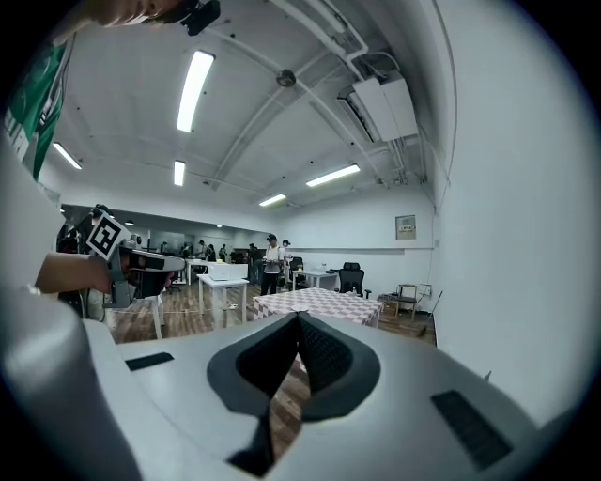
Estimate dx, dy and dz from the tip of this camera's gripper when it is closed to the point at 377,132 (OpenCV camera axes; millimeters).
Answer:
(1063, -1559, 1400)

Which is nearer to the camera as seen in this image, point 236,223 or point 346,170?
point 346,170

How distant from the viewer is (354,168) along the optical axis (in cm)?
226.0

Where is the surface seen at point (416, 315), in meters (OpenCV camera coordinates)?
(2.436, 1.494, 2.278)

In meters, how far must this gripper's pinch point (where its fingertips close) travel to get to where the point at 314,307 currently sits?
1.244

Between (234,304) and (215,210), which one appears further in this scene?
(215,210)

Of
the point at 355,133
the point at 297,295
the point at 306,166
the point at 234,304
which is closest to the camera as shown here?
the point at 297,295

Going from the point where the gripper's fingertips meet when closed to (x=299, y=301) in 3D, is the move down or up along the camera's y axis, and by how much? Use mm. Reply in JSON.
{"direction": "down", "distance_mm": 537}

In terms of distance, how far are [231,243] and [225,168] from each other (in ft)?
10.005

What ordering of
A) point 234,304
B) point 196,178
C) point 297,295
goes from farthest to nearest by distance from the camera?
point 196,178 → point 234,304 → point 297,295

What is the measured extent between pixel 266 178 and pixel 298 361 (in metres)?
4.169

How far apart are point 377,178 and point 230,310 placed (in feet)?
14.211

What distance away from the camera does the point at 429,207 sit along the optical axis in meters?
2.380

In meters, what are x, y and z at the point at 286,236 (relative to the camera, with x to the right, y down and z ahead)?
(-0.490, -0.278, 5.511)

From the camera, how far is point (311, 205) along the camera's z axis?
4.738 meters

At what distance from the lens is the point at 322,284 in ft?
13.927

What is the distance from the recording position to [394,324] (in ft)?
6.781

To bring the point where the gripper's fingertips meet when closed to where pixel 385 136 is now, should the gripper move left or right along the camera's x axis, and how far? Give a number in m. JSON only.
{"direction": "right", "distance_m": 1.163}

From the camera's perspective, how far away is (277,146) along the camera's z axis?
2.582m

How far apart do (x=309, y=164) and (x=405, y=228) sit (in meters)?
2.653

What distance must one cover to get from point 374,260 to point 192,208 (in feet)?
18.162

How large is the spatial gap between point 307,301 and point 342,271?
158.7cm

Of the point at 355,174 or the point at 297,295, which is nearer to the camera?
the point at 297,295

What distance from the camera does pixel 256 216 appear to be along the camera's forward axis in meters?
5.384

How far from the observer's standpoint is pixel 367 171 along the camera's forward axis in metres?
2.870

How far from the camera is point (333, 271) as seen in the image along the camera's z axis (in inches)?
152.05

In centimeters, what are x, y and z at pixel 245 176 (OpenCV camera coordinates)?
(-153.9, -192.5, 370.4)
